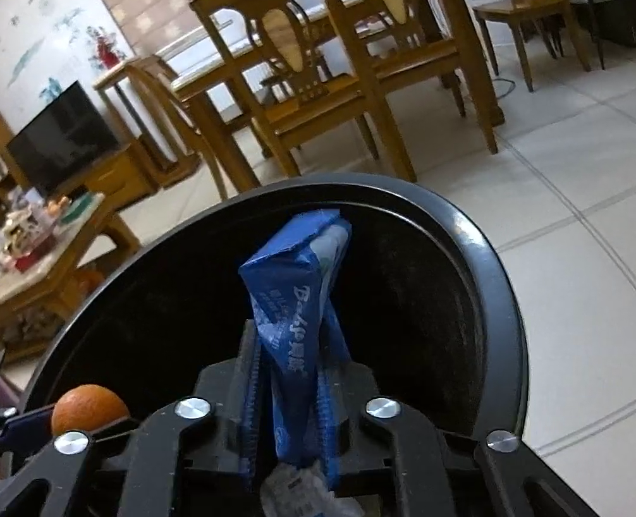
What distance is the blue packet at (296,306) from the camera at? 0.10 metres
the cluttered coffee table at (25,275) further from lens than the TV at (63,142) no
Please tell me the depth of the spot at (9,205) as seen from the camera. 3.29 metres
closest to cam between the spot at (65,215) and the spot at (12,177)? the spot at (65,215)
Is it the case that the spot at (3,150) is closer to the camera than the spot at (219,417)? no
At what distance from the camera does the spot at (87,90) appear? 2.92 metres
